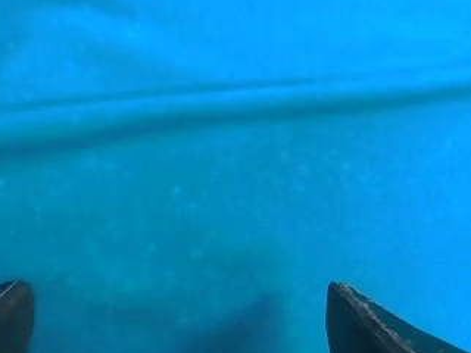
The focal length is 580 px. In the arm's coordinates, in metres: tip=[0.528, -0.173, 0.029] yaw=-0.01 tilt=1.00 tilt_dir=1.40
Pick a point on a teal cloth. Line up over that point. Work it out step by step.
Teal cloth: pixel (177, 86)
Where the gripper would land: (168, 294)
Offset right in the image ≈ 0.001 m
Offset up in the image ≈ 0.060 m
Image right, in the arm's axes = (cos(yaw), sin(yaw)) = (cos(-0.01), sin(-0.01)) = (1.000, -0.010)
Image up, in the arm's axes = (-sin(yaw), cos(yaw)) = (0.010, 1.000)
Move = offset right * image right + offset up * image up = 0.001 * (1.000, -0.010) + 0.060 * (0.010, 1.000) = (0.002, 0.060) m
Target = tip + move = (0.528, -0.173) + (0.002, 0.060) = (0.530, -0.113) m
Length of the move = sqrt(0.002^2 + 0.060^2) = 0.060 m
Already lined up (within 0.02 m)? 0.060 >= 0.02, so no
